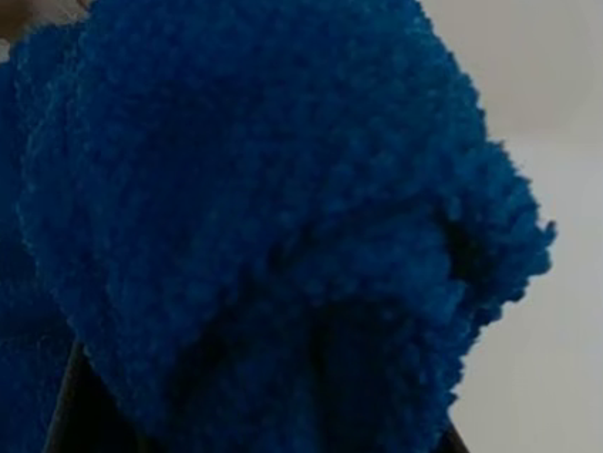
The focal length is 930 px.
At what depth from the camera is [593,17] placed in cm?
27.2

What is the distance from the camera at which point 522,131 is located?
268 millimetres

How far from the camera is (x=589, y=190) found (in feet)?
0.88

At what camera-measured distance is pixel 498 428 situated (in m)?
0.26
